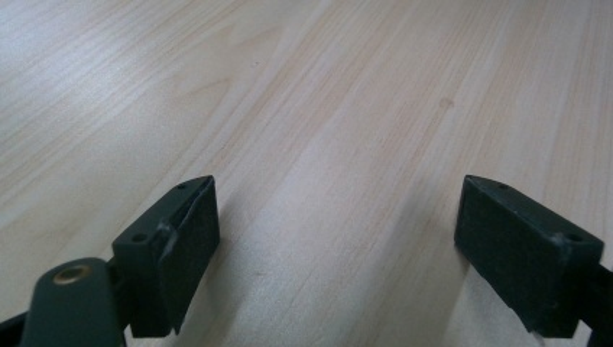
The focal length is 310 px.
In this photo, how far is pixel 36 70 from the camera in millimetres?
143

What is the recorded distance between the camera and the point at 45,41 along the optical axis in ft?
0.500

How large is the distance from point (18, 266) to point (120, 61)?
3.70 inches

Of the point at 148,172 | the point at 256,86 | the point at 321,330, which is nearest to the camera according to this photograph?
the point at 321,330

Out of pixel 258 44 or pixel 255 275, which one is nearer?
pixel 255 275

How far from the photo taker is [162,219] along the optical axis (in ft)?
0.228

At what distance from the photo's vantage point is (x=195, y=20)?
0.159 m

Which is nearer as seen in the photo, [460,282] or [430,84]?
[460,282]

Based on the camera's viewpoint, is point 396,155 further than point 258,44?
No

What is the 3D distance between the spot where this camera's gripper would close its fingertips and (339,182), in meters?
0.005

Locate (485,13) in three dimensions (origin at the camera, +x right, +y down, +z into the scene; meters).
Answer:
(0.093, -0.083, 0.162)

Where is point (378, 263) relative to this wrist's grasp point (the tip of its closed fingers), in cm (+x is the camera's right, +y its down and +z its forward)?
(1.3, 2.2, -1.2)

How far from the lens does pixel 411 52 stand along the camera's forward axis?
5.80 inches

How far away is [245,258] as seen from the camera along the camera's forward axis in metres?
0.102

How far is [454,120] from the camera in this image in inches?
5.02

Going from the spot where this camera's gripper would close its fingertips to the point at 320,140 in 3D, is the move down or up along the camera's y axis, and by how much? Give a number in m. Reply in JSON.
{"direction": "up", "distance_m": 0.020}

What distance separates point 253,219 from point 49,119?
0.099 metres

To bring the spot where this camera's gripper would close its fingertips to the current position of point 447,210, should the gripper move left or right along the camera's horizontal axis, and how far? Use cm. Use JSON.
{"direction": "right", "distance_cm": 4.0}

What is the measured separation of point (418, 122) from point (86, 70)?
150 mm

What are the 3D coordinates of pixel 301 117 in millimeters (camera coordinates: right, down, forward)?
(-2, -23, 129)

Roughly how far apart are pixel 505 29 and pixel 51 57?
221 millimetres

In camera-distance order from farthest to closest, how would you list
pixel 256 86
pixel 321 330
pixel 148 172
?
pixel 256 86
pixel 148 172
pixel 321 330

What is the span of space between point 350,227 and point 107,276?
0.071m

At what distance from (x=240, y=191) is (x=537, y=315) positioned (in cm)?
8.9

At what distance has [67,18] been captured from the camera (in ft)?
0.528

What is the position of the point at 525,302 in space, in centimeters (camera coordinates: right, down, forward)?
(4.4, 2.6, 6.3)

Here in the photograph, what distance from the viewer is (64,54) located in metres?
0.148
